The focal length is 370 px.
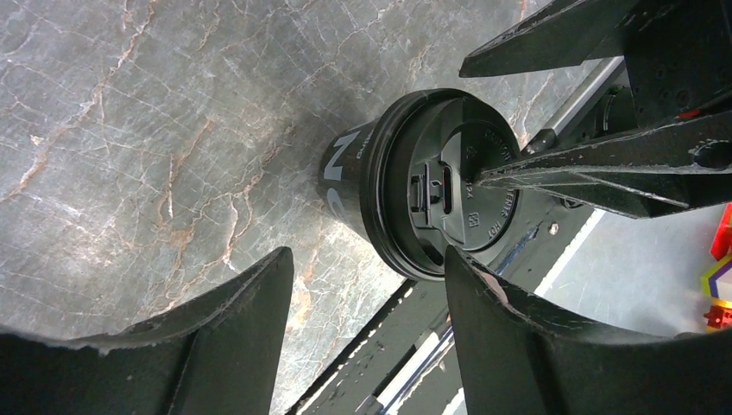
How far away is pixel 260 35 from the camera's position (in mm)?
213

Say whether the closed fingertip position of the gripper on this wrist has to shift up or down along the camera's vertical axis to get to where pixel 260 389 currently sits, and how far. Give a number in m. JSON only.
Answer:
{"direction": "down", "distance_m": 0.033}

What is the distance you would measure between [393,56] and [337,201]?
11.9 cm

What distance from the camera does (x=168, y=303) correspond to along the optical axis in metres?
0.209

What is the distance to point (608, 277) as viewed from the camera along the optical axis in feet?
1.400

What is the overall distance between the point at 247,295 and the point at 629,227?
0.478m

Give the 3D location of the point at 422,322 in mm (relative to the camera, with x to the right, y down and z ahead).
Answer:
(41, 92, 302)

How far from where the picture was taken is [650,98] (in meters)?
0.162

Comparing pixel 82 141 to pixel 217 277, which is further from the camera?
pixel 217 277

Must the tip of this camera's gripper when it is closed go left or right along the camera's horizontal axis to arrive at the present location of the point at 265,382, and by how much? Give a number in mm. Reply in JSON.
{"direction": "left", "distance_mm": 29}

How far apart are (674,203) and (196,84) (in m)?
0.230

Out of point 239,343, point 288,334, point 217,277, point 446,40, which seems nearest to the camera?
point 239,343

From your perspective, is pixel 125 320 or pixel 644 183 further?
pixel 125 320

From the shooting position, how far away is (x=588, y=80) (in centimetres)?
36.3

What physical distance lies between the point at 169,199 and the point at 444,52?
21.1cm

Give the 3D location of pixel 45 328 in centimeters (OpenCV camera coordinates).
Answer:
(-16.2, 5.9, 18.3)

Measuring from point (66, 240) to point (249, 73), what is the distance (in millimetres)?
127

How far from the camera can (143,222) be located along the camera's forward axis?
198 millimetres

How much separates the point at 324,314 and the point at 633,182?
0.640 ft

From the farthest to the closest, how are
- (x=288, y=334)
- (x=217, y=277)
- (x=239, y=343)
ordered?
1. (x=288, y=334)
2. (x=217, y=277)
3. (x=239, y=343)

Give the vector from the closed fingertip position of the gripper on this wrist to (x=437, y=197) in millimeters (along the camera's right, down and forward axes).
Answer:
(30, -23, 9)

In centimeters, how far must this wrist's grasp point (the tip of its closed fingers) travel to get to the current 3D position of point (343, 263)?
11.3

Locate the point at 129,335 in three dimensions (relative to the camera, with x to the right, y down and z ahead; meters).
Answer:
(-0.045, 0.023, 0.069)

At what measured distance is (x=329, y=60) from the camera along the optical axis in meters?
0.235

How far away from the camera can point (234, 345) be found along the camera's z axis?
8.5cm

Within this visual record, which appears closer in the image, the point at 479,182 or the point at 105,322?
the point at 479,182

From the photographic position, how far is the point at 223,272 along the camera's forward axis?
221 mm
